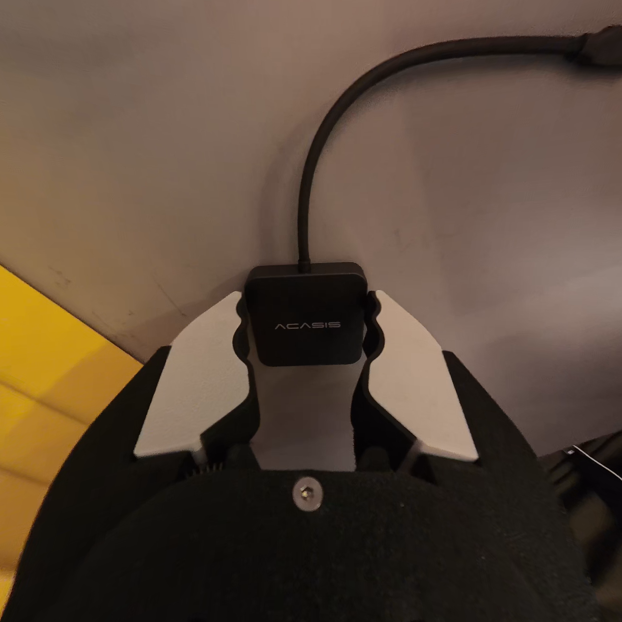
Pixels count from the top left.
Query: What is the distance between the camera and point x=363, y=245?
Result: ~5.4 inches.
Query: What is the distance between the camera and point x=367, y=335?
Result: ~4.1 inches.
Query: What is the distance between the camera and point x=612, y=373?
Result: ~8.1 inches.
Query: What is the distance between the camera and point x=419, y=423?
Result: ~2.6 inches.
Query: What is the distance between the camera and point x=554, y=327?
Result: ~6.9 inches.
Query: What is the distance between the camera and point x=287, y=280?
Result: ~4.9 inches.
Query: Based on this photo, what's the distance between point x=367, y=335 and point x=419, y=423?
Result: ~1.7 inches.
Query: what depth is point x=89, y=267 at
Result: ~5.2 inches.
